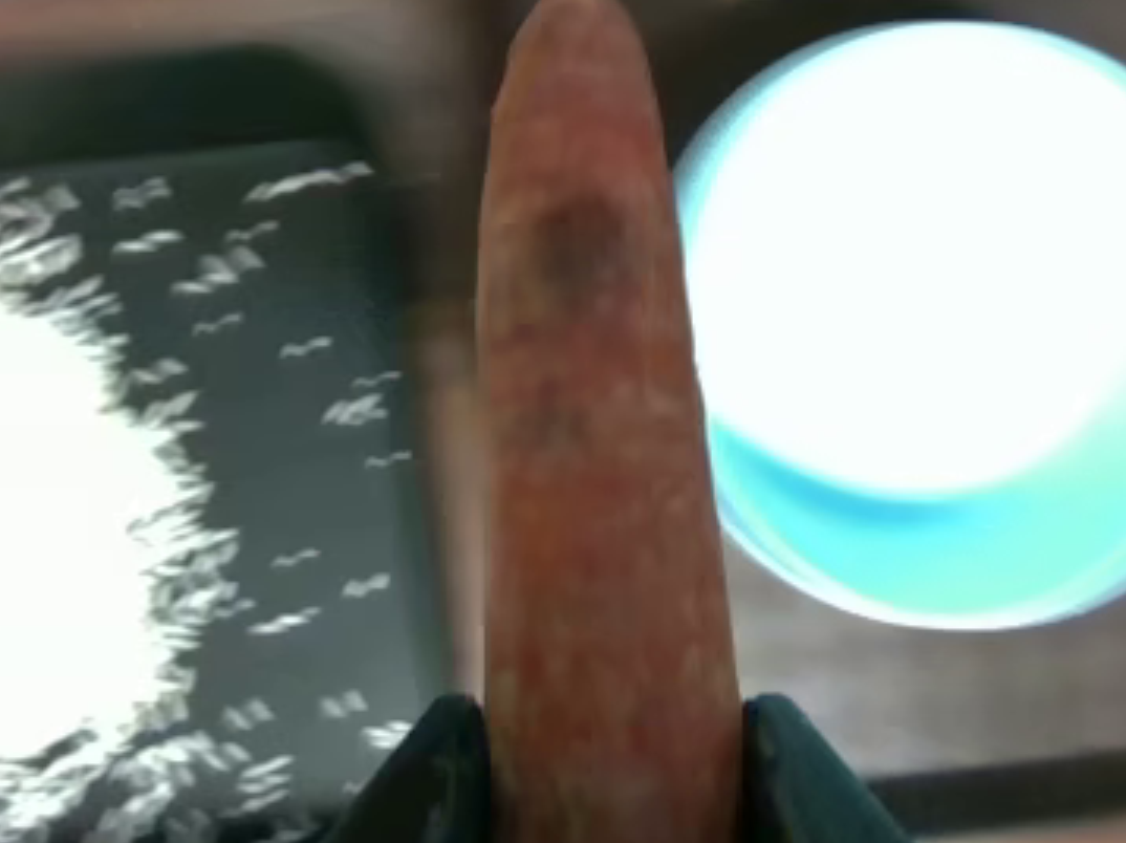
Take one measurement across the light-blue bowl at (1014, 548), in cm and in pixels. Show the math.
True span: about 12.0 cm
Edge pixels: (948, 25), (1020, 624)
Span in the image = sqrt((1020 - 948)^2 + (624 - 25)^2) = 603 px
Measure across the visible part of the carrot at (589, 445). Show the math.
True span: about 1.8 cm
Edge pixels: (490, 447), (701, 443)
Span in the image = sqrt((701 - 490)^2 + (447 - 443)^2) = 211 px
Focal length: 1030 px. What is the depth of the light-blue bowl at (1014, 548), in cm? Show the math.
Distance = focal length * true span / span in the image = 1030 * 12.0 / 603 = 20.5 cm
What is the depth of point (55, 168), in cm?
23.6
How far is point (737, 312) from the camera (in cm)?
23.7
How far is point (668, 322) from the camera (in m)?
0.091
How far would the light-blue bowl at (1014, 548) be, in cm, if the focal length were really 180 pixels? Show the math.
Distance = focal length * true span / span in the image = 180 * 12.0 / 603 = 3.6 cm
